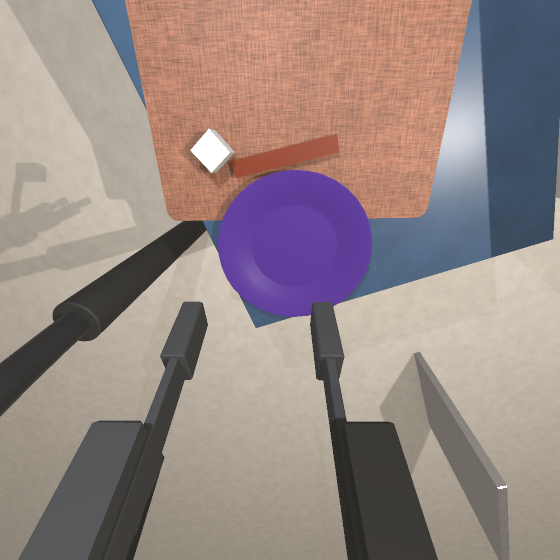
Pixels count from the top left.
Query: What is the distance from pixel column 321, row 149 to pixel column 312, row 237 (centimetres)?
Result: ~13.1 centimetres.
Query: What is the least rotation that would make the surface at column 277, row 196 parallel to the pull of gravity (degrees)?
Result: ~70°.
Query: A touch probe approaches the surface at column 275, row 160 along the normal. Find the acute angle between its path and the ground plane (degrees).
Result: ~90°.
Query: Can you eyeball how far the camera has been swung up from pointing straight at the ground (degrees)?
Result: ~26°.
